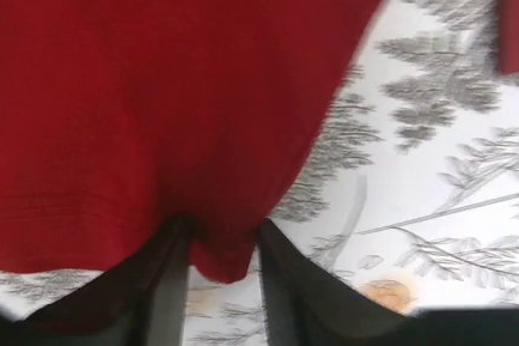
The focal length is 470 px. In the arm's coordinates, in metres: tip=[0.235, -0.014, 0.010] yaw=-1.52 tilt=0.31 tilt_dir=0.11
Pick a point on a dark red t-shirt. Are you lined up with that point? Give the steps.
Dark red t-shirt: pixel (92, 58)
Where the gripper would land: (220, 226)
Offset right in the image ≈ -0.032 m
Offset up in the image ≈ 0.056 m
Image right, in the arm's axes = (cos(yaw), sin(yaw)) = (cos(-1.52), sin(-1.52)) = (0.051, -0.999)
Image up, in the arm's axes = (-sin(yaw), cos(yaw)) = (0.999, 0.051)
Move = offset right × image right + offset up × image up = -0.032 × (0.051, -0.999) + 0.056 × (0.999, 0.051) = (0.054, 0.035) m
New position = tip + move = (0.235, -0.014) + (0.054, 0.035) = (0.289, 0.021) m
Distance to move = √(0.054² + 0.035²) = 0.064 m
Lined up (within 0.02 m)? 0.064 ≥ 0.02, so no
